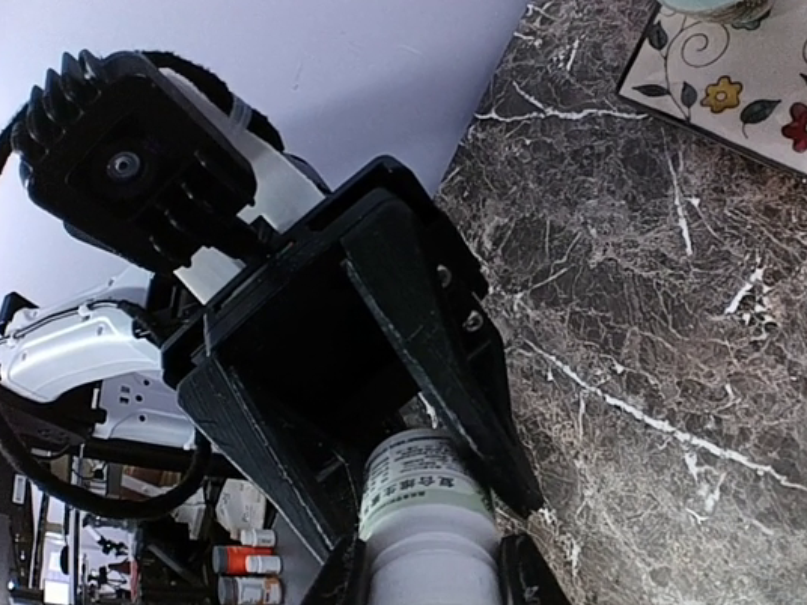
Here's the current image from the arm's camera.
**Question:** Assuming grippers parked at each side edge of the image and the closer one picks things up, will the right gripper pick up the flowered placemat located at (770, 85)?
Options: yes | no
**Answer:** yes

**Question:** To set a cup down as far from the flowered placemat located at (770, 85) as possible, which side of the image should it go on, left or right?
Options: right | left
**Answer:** left

